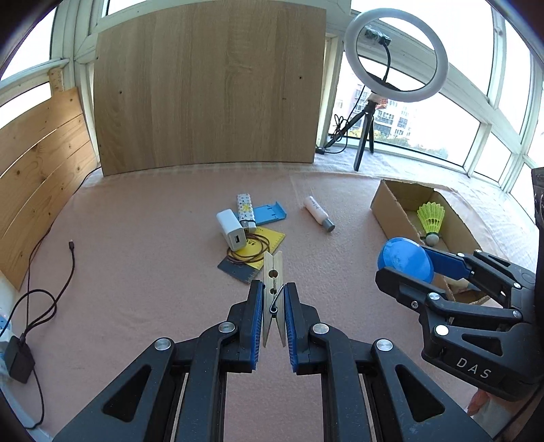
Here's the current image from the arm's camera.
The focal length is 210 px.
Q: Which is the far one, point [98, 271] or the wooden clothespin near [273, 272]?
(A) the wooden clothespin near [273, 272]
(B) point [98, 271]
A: (B) point [98, 271]
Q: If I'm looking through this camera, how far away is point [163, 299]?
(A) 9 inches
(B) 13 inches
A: (A) 9 inches
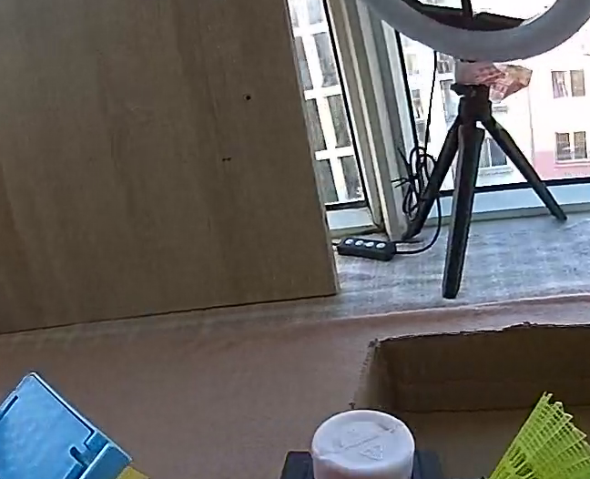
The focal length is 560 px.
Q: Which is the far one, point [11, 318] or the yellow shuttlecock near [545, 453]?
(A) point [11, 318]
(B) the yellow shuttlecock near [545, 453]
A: (A) point [11, 318]
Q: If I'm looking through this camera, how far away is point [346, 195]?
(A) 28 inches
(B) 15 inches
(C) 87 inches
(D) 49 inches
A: (A) 28 inches
